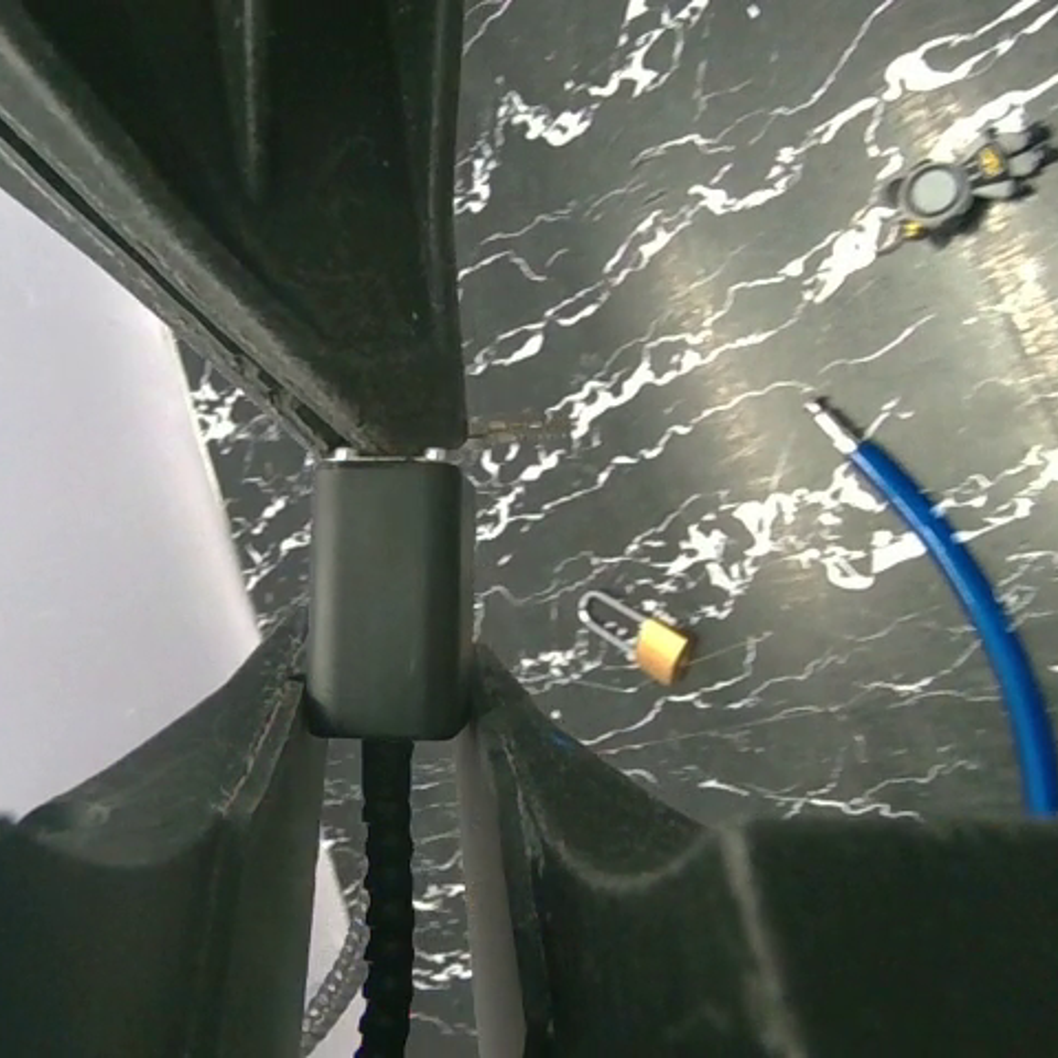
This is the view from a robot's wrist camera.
The black lock is the target. Which way does the small brass padlock have to move in the image to reach it, right or left?
Left

In the robot's view, is the black lock wider than 40 mm? Return a boolean.
False

Would getting the black lock to the small brass padlock involve moving it closer to the camera or farther from the camera?
Farther

